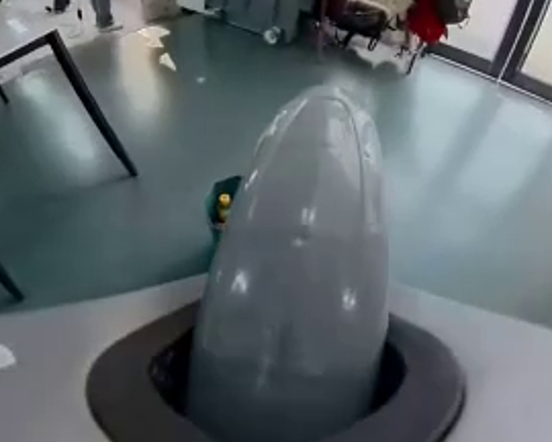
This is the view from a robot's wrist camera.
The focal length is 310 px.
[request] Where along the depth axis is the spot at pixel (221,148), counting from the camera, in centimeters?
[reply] Around 146.4 cm
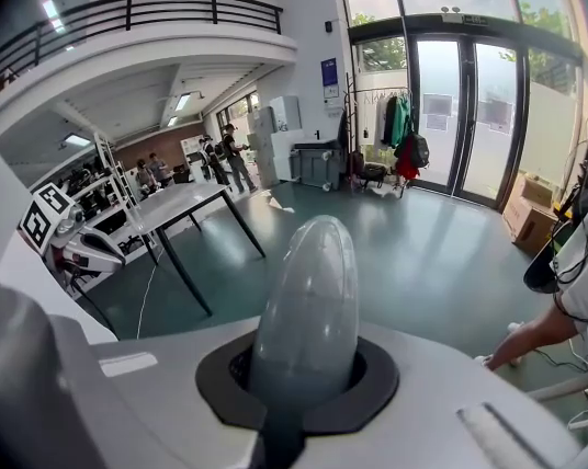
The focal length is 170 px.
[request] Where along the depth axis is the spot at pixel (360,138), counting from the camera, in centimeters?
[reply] Around 238.8 cm
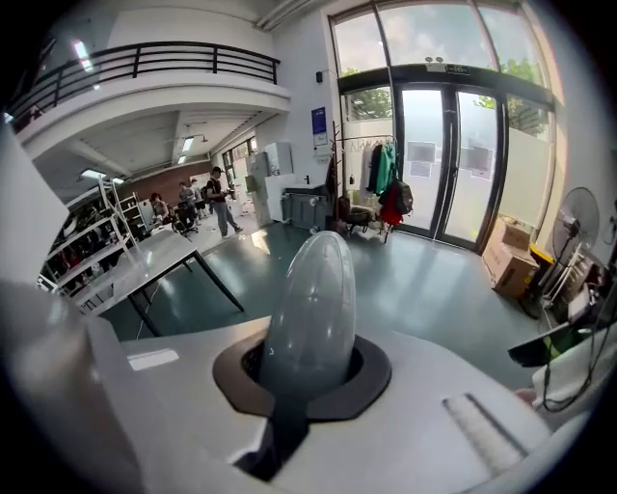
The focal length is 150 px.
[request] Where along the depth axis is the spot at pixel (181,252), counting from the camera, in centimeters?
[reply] Around 78.8 cm
